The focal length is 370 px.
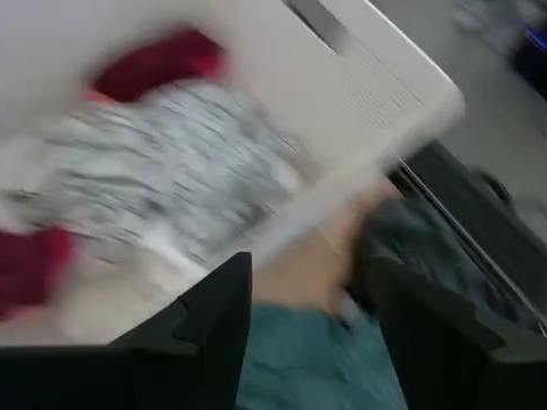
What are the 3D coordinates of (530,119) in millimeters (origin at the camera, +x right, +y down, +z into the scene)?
(1413, -472, 1973)

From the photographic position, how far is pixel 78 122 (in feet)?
1.08

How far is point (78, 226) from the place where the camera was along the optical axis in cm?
28.2

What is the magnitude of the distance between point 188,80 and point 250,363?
11.99 inches

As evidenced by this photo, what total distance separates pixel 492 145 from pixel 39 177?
1.98 metres

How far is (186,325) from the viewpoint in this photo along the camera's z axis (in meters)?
0.06

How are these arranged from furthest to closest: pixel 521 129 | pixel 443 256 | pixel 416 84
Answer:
pixel 521 129 > pixel 443 256 > pixel 416 84

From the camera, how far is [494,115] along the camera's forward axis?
190.1 centimetres

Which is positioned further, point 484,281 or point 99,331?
point 484,281

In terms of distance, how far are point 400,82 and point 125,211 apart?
23.5 cm

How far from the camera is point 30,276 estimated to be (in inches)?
10.58

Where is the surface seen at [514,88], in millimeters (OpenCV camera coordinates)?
(1386, -671, 2068)

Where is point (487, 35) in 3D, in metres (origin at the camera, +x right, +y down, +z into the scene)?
(1.335, -1.056, 2.251)

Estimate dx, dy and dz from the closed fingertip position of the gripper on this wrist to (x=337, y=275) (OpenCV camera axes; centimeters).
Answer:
(5.9, 5.9, 30.0)

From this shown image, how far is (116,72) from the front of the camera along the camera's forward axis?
38.4cm

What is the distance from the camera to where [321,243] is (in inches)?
16.62

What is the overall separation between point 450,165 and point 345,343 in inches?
21.37

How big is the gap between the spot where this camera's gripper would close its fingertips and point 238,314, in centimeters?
3.3

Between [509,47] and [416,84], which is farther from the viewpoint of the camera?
[509,47]

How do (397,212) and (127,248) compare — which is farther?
(397,212)

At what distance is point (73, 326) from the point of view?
284 millimetres

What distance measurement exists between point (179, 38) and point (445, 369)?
418 millimetres

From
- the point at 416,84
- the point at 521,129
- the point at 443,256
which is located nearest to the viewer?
the point at 416,84

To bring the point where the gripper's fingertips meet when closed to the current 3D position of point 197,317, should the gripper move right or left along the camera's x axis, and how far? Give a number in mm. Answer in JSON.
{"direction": "left", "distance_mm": 27}

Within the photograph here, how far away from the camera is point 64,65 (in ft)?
1.17

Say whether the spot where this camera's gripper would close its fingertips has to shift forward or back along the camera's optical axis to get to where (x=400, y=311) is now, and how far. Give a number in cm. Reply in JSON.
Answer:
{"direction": "back", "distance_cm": 2.3}

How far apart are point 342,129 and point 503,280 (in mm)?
288
